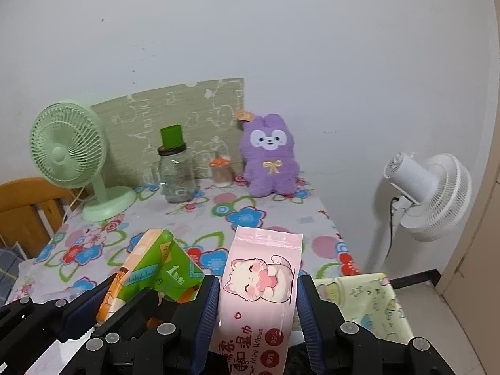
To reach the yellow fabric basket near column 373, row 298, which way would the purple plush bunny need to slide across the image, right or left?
right
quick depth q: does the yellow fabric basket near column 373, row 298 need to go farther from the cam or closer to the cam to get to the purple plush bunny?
farther
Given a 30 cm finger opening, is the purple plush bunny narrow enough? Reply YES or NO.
YES.
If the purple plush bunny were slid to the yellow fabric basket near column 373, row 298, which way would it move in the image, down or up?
down
